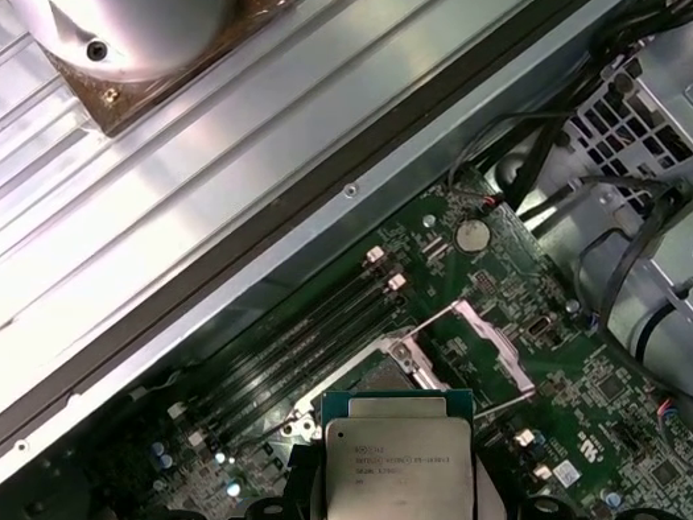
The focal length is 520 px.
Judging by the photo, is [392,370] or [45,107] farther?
[45,107]

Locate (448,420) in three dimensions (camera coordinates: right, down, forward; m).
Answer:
(0.030, 0.047, 0.151)

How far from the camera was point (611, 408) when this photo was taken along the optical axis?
30.4cm

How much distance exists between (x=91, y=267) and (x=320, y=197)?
0.758ft

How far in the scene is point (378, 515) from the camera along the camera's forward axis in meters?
0.15

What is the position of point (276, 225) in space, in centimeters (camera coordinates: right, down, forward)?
(-2.3, -1.2, 17.5)

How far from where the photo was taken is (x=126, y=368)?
0.17 m

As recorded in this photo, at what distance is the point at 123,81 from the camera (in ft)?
1.14

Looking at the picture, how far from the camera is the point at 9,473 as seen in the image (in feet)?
0.57

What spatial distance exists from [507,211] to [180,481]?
0.26 m

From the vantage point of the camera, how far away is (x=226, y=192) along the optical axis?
0.34 metres

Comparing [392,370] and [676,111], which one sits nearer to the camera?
[676,111]

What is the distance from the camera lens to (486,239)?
0.31 metres

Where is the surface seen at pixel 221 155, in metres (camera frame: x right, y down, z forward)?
(-0.082, -0.069, 0.345)

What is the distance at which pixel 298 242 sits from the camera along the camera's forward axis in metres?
0.17

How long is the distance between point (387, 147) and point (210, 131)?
8.07 inches

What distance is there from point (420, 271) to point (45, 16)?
10.29 inches

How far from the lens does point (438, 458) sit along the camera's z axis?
0.487 ft

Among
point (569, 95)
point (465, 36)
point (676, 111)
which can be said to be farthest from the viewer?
point (465, 36)

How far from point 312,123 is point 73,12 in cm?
14.8

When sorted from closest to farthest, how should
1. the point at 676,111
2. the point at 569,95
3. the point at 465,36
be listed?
the point at 676,111, the point at 569,95, the point at 465,36

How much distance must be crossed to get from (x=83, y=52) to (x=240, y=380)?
0.23m

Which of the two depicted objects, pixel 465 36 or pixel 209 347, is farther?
pixel 465 36
